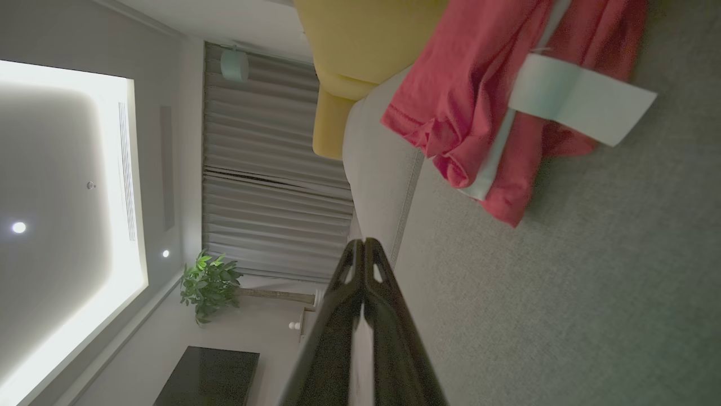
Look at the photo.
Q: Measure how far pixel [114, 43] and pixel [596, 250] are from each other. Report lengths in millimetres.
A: Around 3307 millimetres.
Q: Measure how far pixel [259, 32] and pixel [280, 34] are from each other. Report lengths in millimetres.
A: Around 214 millimetres.
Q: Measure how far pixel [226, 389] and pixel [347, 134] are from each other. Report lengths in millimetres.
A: Around 2424 millimetres.
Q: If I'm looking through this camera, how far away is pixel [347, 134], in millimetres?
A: Estimated at 2235 millimetres.
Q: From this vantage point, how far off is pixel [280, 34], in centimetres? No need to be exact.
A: I'd say 209 centimetres.
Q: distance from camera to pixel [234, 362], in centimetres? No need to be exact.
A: The depth is 265 centimetres.
